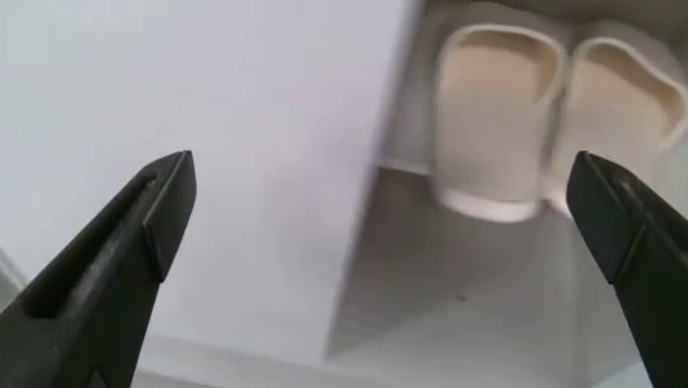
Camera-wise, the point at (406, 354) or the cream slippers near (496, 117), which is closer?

Should be the cream slippers near (496, 117).

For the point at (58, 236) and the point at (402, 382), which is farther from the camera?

That would be the point at (402, 382).

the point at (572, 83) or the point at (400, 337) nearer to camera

The point at (572, 83) is closer to the camera.

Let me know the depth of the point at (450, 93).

377 mm or so.

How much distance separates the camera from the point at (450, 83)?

Estimated at 382 mm.

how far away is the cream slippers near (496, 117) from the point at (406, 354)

Looks like 304 mm.

